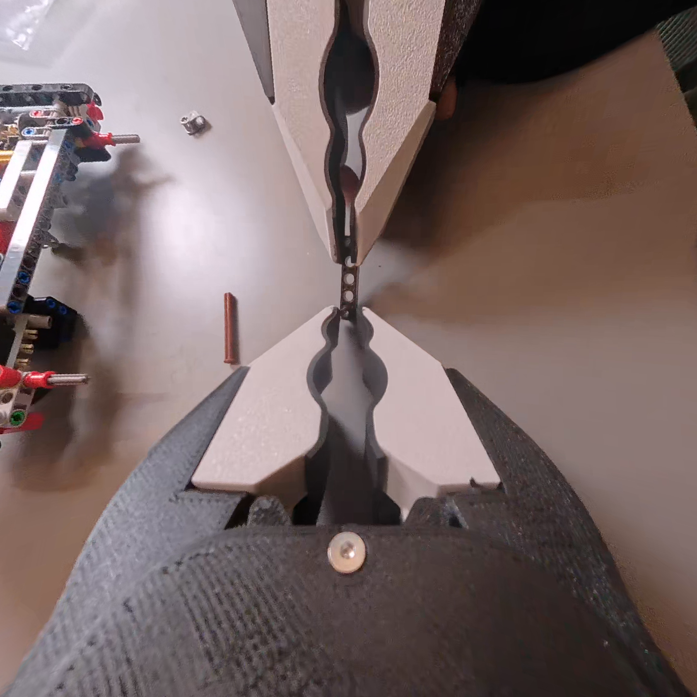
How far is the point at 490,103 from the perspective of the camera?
0.18m

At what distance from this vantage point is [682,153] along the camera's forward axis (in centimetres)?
15.2

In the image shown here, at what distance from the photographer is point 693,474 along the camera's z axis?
119mm

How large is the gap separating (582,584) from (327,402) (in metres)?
0.11

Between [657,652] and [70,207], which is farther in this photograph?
[70,207]

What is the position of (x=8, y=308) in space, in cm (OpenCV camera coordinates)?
(-15.3, -1.8, 14.0)

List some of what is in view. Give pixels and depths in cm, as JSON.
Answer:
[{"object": "part-built model", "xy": [22, 241], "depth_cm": 14.8}, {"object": "brown axle", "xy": [231, 329], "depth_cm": 16.6}, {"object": "plastic bag", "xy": [14, 4], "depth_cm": 27.0}]

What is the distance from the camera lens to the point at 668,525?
11.7 centimetres

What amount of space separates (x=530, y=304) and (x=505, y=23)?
163mm

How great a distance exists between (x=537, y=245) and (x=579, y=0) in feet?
0.46

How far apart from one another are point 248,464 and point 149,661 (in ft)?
0.10

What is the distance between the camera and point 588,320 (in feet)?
0.46

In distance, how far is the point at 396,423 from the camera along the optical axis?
7.8cm

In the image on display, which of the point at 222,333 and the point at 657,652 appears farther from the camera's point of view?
the point at 222,333

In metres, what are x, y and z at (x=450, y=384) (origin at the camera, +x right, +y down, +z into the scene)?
(0.030, 0.010, 0.091)

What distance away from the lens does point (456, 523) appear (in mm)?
61

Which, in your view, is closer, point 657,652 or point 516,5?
point 657,652

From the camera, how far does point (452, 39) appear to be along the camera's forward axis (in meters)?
0.10
